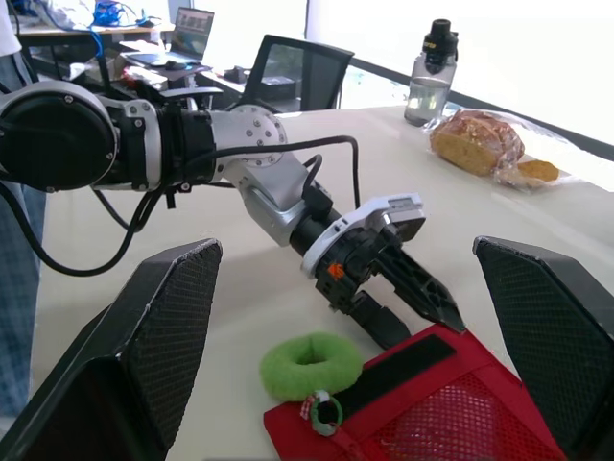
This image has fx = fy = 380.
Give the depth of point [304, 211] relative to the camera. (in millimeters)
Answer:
316 mm
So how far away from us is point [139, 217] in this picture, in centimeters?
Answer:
30.8 cm
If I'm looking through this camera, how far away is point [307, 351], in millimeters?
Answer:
289 mm
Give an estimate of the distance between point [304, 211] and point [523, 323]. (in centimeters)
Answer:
24.3 cm
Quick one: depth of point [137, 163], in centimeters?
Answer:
27.1 cm
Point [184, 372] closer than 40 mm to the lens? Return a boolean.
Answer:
False
